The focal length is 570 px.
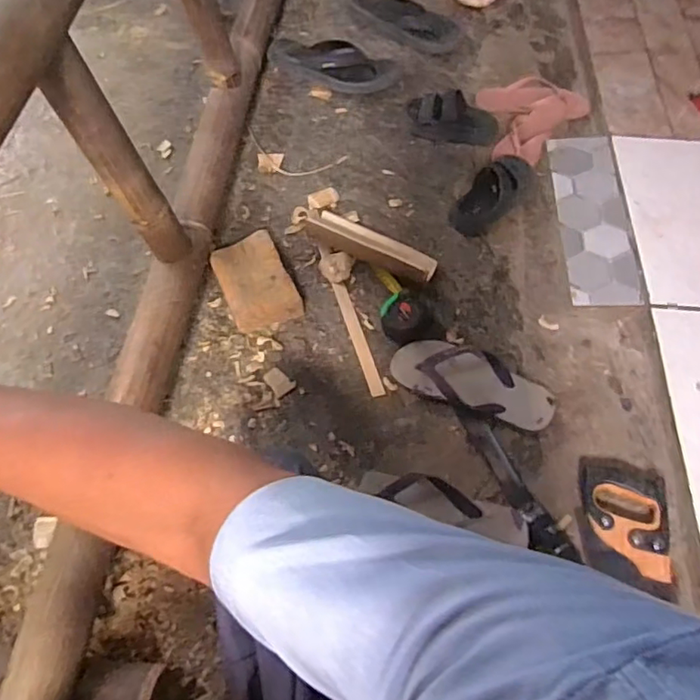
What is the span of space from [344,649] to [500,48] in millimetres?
1337

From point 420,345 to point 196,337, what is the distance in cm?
37.2

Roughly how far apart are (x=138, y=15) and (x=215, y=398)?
3.182 ft

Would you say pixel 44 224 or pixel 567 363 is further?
pixel 44 224

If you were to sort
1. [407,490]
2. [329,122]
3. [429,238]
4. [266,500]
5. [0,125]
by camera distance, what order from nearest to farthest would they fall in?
1. [266,500]
2. [0,125]
3. [407,490]
4. [429,238]
5. [329,122]

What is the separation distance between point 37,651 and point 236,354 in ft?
1.55

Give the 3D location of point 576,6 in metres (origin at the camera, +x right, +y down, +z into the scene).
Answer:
(0.517, -0.784, 1.300)

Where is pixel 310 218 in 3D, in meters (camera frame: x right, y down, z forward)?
(-0.071, -0.236, 1.024)

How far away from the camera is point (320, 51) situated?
1.20 m

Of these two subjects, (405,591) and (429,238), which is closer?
(405,591)

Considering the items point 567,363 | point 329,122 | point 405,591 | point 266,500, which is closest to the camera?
point 405,591

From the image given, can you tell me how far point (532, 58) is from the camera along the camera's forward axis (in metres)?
1.25

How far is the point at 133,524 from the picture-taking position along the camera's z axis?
0.32m

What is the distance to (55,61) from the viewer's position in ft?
1.91

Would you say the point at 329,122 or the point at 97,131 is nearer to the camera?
the point at 97,131

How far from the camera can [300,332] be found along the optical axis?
3.131 ft

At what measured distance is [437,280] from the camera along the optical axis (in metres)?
1.01

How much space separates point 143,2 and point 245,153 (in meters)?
0.53

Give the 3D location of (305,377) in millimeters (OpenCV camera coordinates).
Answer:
(-71, 44, 916)

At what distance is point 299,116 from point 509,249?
511mm

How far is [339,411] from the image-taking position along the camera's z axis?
0.89m

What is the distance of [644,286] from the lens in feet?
3.11

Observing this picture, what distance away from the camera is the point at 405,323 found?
91.1 cm
